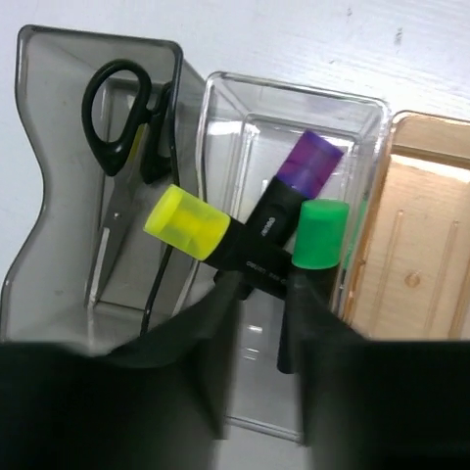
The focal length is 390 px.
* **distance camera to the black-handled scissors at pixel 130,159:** 21.5 cm.
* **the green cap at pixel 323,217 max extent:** 3.5 cm.
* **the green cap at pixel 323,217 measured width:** 2.3 cm.
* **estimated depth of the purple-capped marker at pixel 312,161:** 21.2 cm.
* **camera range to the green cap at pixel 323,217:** 18.6 cm.
